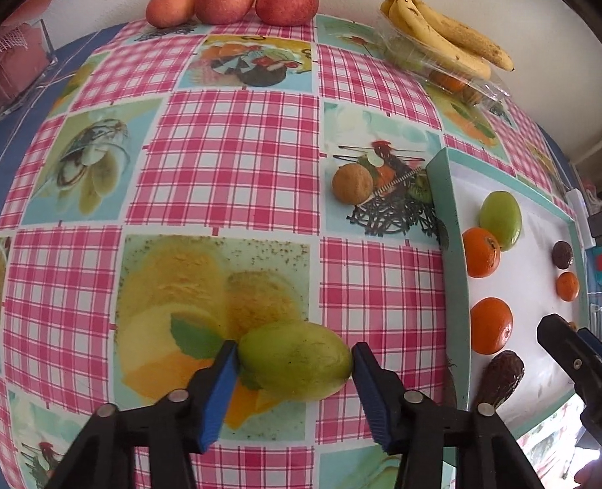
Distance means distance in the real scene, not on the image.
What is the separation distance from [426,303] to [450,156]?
4.61 inches

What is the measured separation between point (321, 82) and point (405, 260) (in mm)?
167

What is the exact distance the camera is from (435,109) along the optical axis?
0.220 metres

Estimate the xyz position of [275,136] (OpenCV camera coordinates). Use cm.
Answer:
(-1.7, -7.7, 17.2)

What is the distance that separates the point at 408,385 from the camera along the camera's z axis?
0.134 metres

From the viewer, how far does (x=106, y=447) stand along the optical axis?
1.50 inches

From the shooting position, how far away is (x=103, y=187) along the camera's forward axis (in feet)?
0.453

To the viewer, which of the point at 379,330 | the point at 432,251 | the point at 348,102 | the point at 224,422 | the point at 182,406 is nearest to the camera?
the point at 182,406

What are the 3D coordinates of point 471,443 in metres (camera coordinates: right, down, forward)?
(0.053, 0.057, 0.047)

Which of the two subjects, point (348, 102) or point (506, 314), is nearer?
point (506, 314)

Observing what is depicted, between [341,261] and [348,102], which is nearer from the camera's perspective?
[341,261]

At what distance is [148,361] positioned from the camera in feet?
0.368

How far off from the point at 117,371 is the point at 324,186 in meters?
0.171

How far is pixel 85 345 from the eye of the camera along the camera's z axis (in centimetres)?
10.5

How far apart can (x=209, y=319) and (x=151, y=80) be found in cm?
21.7

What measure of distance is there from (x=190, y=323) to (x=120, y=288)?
0.049m

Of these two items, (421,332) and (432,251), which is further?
(432,251)

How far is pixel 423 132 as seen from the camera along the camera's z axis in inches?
7.98

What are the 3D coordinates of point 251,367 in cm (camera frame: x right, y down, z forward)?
(-2.2, 5.3, 10.2)

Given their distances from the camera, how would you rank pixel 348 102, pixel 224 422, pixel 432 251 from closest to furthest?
1. pixel 224 422
2. pixel 432 251
3. pixel 348 102

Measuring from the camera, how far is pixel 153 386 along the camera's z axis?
10.8cm

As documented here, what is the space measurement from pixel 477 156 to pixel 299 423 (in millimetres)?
283

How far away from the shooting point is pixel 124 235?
0.430 ft
